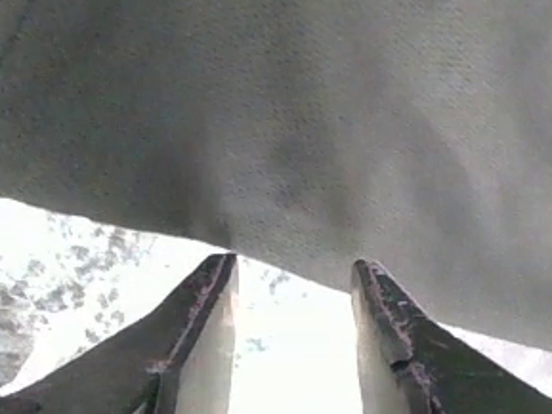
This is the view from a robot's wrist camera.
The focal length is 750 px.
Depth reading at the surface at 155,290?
16.7 centimetres
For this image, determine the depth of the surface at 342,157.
15.1 centimetres
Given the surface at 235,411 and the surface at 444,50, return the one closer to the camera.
The surface at 444,50
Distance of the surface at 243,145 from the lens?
14.4 centimetres
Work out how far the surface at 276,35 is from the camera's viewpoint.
12.9 centimetres
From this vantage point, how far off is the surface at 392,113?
14.4 centimetres
